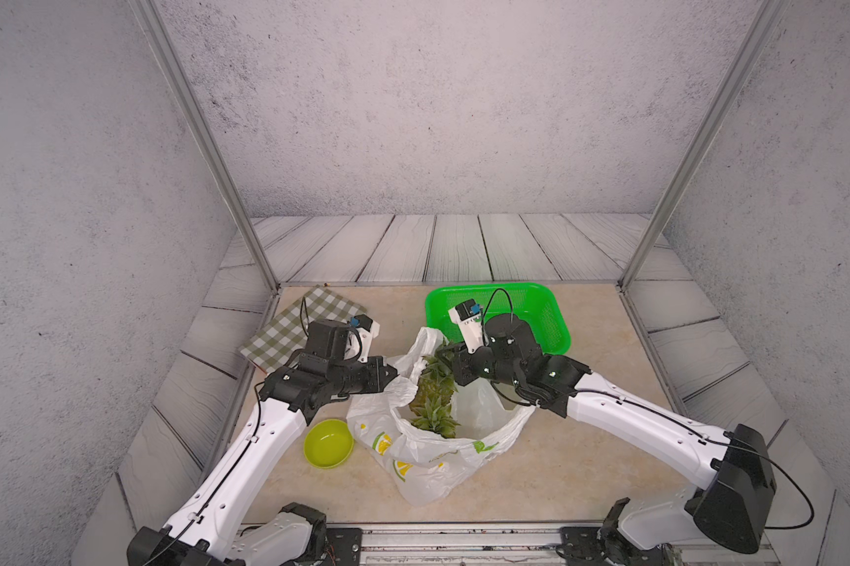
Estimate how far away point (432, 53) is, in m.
0.781
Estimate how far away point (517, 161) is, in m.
0.965
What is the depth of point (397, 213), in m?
1.079
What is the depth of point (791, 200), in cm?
69.8
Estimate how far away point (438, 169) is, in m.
0.979
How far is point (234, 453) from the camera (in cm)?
45.5
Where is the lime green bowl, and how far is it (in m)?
(329, 444), 0.863 m
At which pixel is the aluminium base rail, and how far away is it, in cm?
(583, 546), 74.4 cm
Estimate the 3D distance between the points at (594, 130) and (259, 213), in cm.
91.7
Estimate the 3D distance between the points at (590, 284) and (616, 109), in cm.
55.6
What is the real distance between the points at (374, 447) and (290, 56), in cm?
83.2
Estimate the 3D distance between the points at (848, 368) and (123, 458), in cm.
123.9
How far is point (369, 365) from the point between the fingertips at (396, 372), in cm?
10.3
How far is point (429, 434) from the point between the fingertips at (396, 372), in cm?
14.6
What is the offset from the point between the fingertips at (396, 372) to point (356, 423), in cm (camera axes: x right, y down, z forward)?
-8.9, 11.7, 3.9
